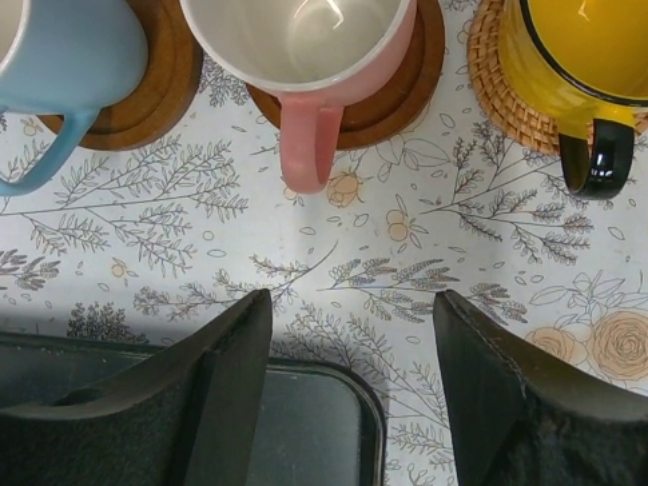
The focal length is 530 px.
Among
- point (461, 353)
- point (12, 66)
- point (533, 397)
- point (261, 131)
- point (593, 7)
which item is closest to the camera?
point (533, 397)

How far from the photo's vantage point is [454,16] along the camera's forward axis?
0.878 feet

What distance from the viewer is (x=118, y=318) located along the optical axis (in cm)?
32.5

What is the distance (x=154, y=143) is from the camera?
0.307 m

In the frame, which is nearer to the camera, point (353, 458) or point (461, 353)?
point (461, 353)

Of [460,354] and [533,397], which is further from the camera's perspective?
[460,354]

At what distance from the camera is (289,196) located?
296 millimetres

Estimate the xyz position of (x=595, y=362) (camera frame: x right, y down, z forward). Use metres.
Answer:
(0.147, 0.065, 0.274)

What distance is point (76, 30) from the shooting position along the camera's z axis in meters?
0.220

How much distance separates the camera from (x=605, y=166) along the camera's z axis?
18.7 centimetres

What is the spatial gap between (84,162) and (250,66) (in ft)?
0.531

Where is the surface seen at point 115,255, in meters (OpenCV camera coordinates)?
(-0.124, 0.008, 0.320)

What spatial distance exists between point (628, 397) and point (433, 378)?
22.8cm

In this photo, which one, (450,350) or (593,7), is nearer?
(450,350)

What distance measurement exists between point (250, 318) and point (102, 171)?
0.762ft

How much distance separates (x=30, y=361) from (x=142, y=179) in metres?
0.139

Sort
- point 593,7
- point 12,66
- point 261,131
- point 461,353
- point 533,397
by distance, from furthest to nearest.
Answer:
point 261,131 > point 593,7 > point 12,66 > point 461,353 > point 533,397

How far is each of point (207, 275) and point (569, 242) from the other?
0.666 ft

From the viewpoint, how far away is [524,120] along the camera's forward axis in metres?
0.262

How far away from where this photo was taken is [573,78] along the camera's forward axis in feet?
0.580

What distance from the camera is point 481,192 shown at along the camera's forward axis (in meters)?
0.275

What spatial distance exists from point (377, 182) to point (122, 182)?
0.151 meters

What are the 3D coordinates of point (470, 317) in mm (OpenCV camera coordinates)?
(33, 17, 116)
